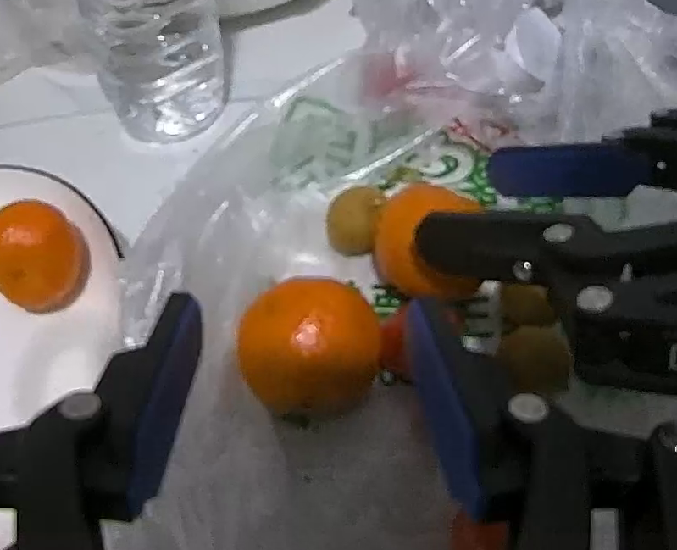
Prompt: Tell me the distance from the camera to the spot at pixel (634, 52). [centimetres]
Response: 21.6 cm

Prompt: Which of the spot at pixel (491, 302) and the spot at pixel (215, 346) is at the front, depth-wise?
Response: the spot at pixel (215, 346)

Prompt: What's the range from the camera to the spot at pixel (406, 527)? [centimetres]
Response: 14.8 cm

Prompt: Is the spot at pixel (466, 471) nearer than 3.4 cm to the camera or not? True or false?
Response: false

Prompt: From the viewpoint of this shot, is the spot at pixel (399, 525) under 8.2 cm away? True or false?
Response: false

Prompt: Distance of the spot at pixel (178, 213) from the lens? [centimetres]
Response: 15.5 cm

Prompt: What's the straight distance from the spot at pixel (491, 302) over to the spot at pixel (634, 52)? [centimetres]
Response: 15.2 cm

